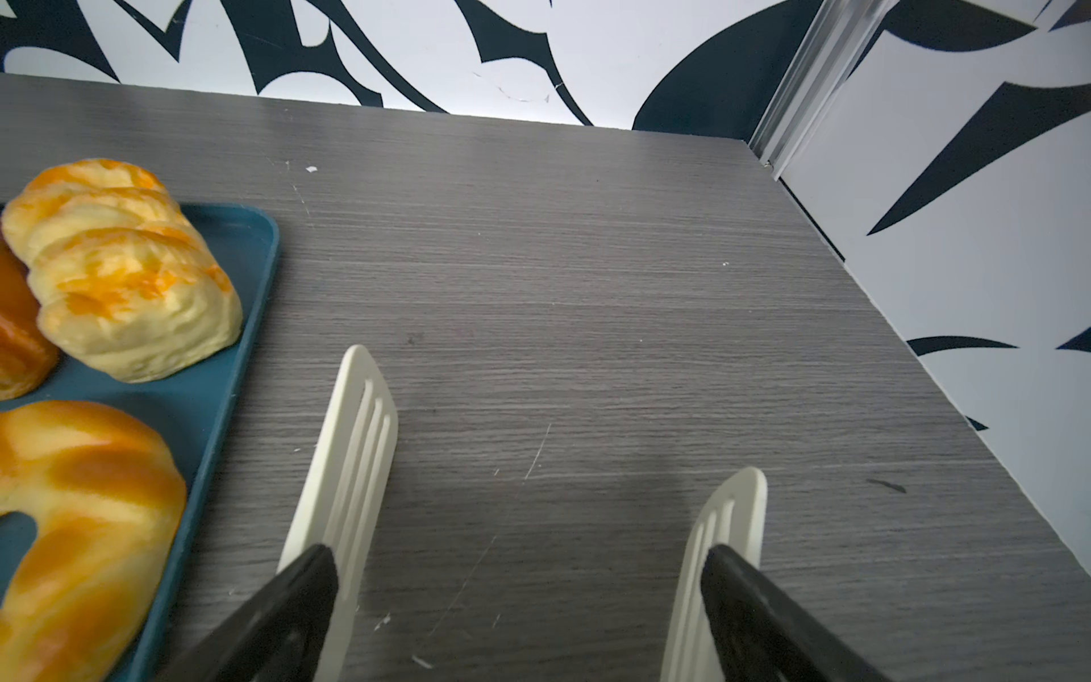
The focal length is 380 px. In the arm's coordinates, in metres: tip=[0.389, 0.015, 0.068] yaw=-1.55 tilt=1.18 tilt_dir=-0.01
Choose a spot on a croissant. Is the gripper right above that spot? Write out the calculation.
Croissant: at (88, 474)
Where the gripper would land: (505, 605)
Offset right in the picture ≈ -0.133 m
Offset up in the picture ≈ 0.028 m
Picture right, in the arm's axes = (cos(yaw), sin(yaw)) = (cos(-1.55), sin(-1.55)) = (0.021, -1.000)
Picture up, in the arm's axes = (-sin(yaw), cos(yaw)) = (1.000, 0.021)
Move = offset right × picture right + offset up × picture up = -0.133 × (0.021, -1.000) + 0.028 × (1.000, 0.021) = (0.025, 0.134) m
New position = tip + move = (0.389, 0.015) + (0.025, 0.134) = (0.414, 0.149) m
Length of the move = √(0.025² + 0.134²) = 0.136 m
Lined up (within 0.02 m)? 0.136 ≥ 0.02, so no
